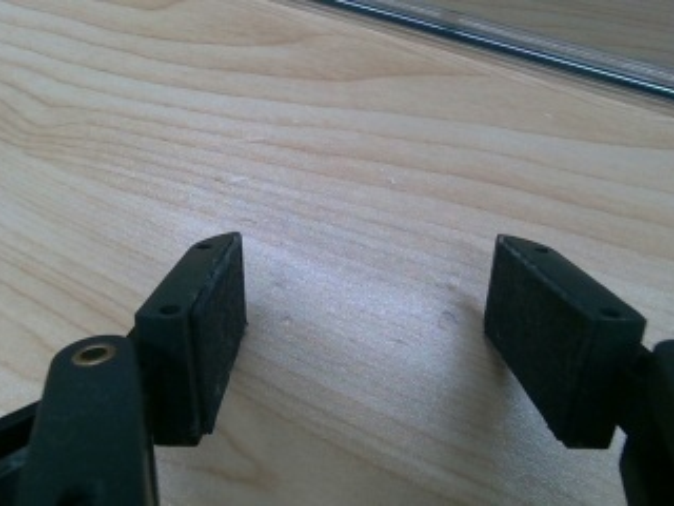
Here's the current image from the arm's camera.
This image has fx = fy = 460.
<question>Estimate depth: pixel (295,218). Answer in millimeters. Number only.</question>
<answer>120</answer>
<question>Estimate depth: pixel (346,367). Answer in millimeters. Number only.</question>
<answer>101</answer>
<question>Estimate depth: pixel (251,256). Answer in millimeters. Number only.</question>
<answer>114</answer>
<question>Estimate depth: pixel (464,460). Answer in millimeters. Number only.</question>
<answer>93</answer>
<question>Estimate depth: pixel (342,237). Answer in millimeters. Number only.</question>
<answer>118</answer>
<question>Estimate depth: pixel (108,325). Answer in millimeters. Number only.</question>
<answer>105</answer>
